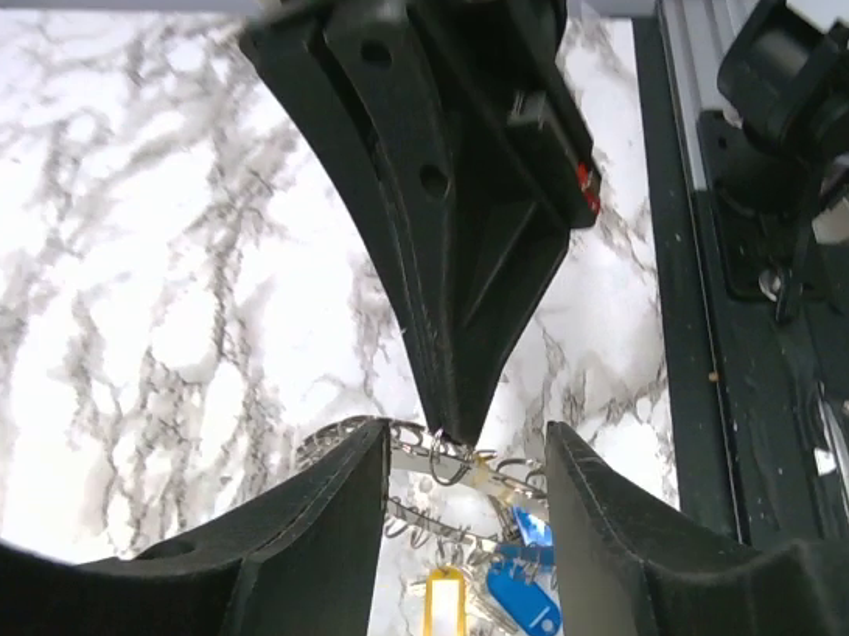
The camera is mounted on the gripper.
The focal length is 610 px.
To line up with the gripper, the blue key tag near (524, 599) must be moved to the left in this image.
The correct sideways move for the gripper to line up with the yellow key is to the left.
